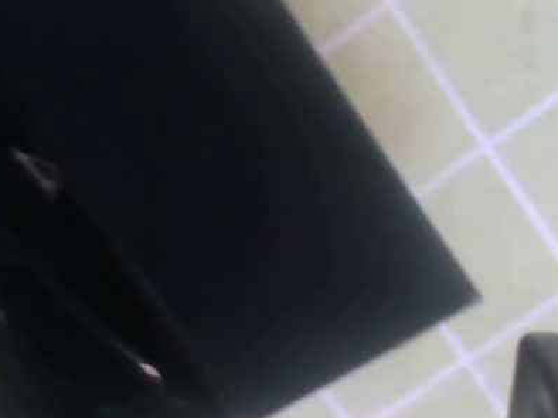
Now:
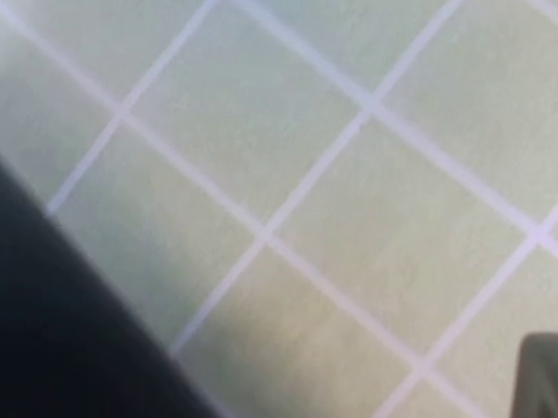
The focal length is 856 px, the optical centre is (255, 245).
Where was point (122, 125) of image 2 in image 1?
out of view
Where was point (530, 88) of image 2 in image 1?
out of view
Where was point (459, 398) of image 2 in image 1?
[476, 39]
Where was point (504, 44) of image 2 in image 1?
out of view
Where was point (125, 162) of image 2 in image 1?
out of view
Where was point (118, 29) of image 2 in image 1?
out of view
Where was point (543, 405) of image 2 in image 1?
on the gripper
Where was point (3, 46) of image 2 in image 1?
out of view
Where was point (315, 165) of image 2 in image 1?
out of view
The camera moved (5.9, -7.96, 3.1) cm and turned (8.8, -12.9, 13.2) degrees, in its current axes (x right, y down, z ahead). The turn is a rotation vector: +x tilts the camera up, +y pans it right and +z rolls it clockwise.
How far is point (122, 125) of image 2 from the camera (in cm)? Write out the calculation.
In image 1: out of view, so can't triangulate
Depth by eye ≈ 23.5 cm
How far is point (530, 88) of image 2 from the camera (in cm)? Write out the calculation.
In image 1: out of view, so can't triangulate
Depth by eye ≈ 21.1 cm
